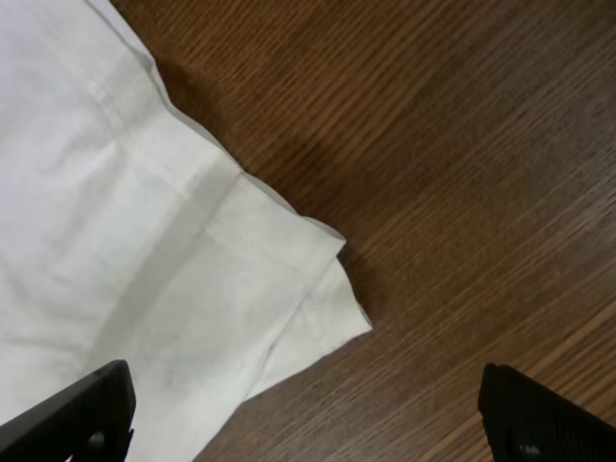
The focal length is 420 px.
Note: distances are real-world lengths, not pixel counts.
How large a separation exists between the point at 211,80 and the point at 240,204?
5.8 cm

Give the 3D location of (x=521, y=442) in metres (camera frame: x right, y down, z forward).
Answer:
(0.041, 0.041, 0.079)

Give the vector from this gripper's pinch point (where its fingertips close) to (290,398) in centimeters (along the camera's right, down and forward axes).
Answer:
(-1.0, 4.3, 9.9)

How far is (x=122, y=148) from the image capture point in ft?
0.557

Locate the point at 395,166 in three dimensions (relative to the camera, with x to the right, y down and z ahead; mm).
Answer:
(36, -26, 169)

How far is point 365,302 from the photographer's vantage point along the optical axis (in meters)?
0.181

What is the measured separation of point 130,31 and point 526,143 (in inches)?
6.45

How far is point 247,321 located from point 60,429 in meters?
0.112

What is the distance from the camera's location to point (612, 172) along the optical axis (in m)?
0.163

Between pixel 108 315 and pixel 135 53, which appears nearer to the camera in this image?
pixel 135 53

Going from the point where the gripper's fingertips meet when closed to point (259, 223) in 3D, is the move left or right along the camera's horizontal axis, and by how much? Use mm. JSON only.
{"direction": "left", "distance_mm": 18}

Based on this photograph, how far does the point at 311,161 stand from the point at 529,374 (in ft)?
0.442

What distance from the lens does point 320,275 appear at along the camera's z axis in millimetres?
161

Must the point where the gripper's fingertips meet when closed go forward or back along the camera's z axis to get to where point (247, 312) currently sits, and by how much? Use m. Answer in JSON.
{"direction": "forward", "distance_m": 0.081}

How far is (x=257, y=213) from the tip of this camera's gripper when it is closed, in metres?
0.068

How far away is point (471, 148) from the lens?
165 mm

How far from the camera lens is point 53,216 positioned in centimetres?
18.3

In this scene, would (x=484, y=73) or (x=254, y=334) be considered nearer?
(x=484, y=73)

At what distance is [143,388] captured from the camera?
19.6cm

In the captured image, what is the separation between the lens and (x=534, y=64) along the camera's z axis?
0.157m

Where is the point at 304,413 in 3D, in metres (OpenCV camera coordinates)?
(-0.001, 0.086, 0.194)

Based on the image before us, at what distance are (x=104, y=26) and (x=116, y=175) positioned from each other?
59mm

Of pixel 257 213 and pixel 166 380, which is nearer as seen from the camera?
pixel 257 213

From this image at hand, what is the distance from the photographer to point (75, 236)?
184mm

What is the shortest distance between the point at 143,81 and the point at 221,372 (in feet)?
0.420
